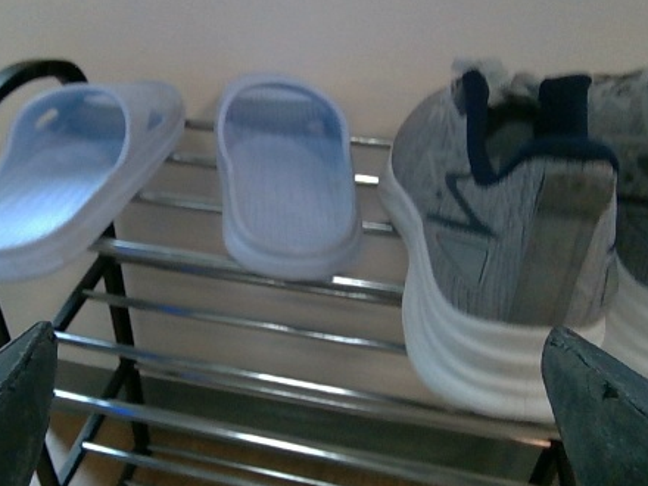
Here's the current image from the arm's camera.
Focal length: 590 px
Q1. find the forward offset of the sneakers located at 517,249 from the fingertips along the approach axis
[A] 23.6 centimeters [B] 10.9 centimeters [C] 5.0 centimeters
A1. [B]

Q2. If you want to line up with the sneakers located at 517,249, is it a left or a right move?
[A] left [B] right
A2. [B]

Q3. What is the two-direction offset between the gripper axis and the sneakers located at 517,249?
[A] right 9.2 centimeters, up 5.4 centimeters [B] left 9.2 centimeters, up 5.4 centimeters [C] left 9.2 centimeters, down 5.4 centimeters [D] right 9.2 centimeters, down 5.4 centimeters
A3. [D]

